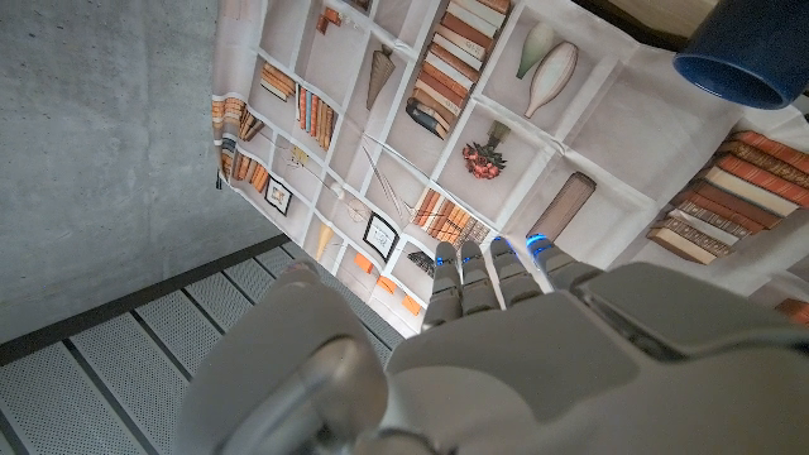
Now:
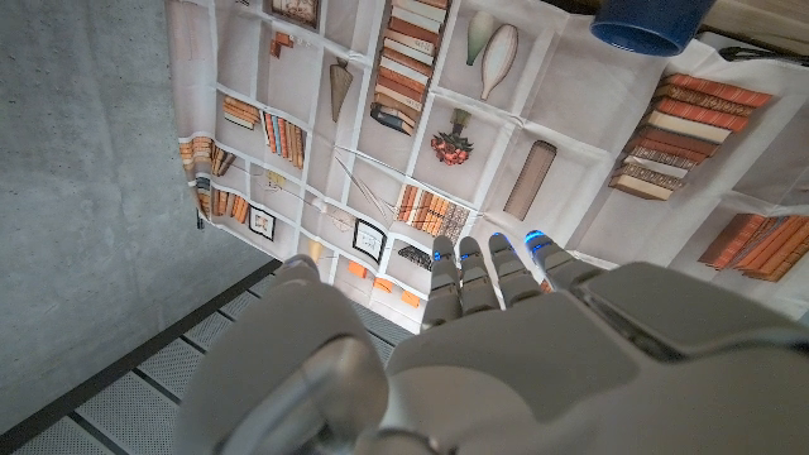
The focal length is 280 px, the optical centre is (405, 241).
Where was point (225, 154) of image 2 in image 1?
[255, 120]
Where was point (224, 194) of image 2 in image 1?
[247, 159]
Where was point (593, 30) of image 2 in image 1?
[675, 64]
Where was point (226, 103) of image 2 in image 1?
[265, 69]
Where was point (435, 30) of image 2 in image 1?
[489, 35]
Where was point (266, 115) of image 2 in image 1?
[301, 89]
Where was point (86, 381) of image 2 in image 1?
[85, 312]
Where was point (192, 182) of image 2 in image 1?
[218, 141]
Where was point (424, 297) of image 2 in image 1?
[424, 305]
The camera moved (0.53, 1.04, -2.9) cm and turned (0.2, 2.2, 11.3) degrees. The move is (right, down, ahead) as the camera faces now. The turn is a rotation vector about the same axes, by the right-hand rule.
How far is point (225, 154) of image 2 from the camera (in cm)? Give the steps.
Match in image 1: (255, 120)
Lens distortion: small, but non-square pixels can throw off triangulation
Estimated depth ≈ 90.6 cm
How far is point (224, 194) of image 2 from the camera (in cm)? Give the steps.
Match in image 1: (247, 159)
Lens distortion: small
With the camera's turn undone = (247, 159) rotated by (-0.2, -2.2, -11.3) degrees = (219, 192)
Disparity in x = 219 - 224 = -5 px, too small to triangulate
Estimated depth ≈ 98.1 cm
